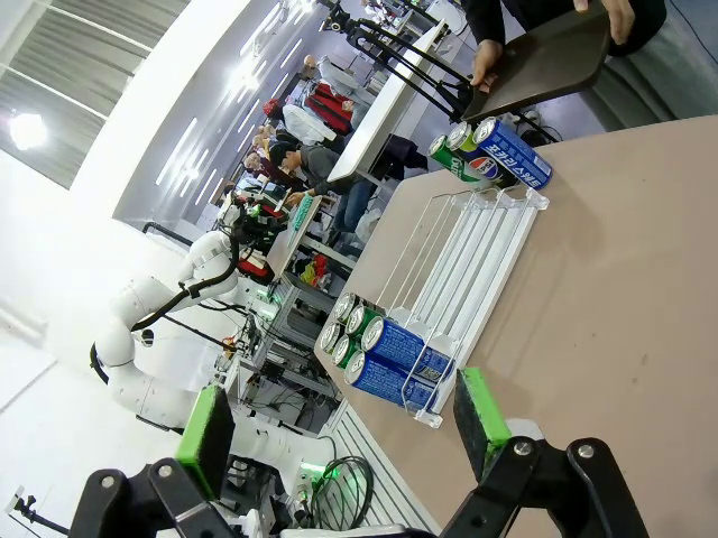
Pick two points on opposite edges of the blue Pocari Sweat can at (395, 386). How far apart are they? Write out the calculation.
Actual size ~ 13.7 cm
Endpoints: (347, 363), (432, 404)
Size in pixels = sqrt((432 - 347)**2 + (404 - 363)**2) = 94 px
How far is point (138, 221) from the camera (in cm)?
423.5
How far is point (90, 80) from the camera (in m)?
3.302
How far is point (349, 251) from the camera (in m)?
3.291
